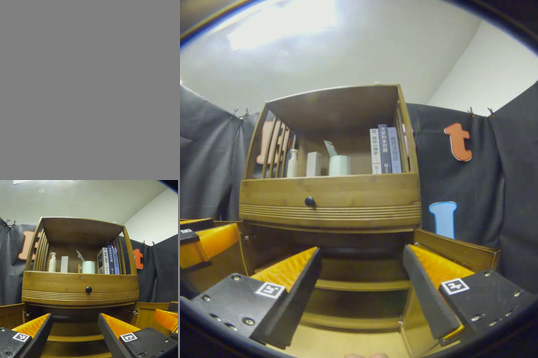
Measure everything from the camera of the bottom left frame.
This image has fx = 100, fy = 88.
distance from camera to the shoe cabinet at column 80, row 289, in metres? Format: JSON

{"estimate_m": 0.336}

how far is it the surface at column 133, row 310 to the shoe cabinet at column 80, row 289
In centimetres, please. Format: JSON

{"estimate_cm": 28.7}

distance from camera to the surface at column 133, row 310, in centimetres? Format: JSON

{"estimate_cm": 37.7}

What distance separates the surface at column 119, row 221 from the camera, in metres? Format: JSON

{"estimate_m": 1.988}

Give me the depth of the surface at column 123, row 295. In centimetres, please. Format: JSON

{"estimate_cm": 36.6}

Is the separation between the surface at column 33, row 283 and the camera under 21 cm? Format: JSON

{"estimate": false}

